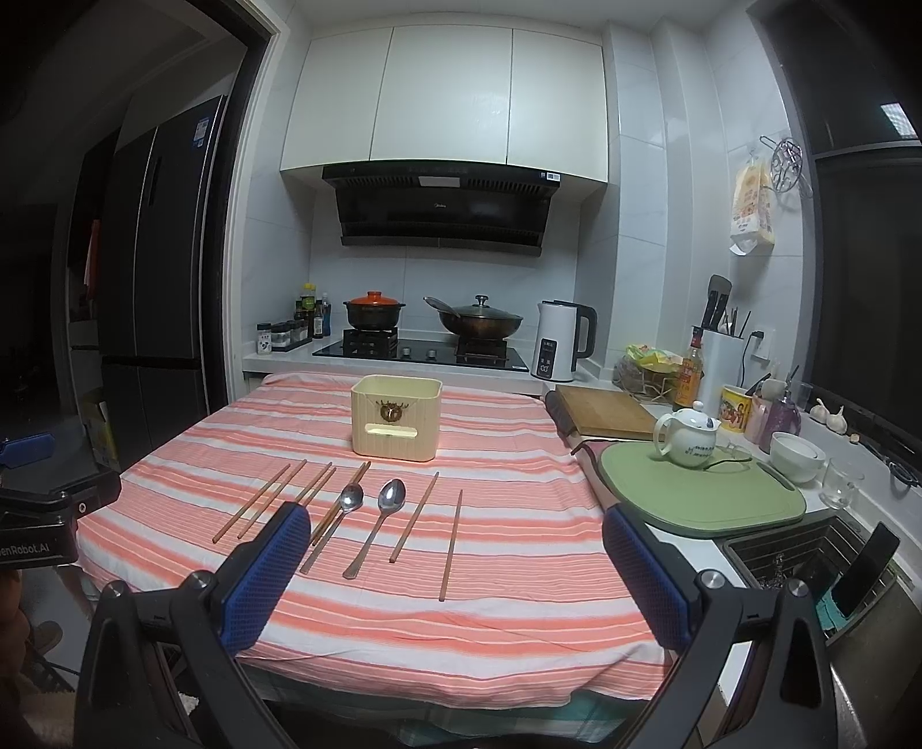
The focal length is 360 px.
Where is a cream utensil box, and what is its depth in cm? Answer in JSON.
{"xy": [395, 412], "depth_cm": 61.9}
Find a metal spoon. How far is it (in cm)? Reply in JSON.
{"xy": [392, 498], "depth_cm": 50.4}
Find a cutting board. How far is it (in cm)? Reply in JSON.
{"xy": [597, 412], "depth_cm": 75.0}
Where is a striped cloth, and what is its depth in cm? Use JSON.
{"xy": [539, 620], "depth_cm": 31.4}
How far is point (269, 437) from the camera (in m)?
0.671
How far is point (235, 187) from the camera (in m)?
0.843
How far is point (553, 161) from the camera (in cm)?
103.0
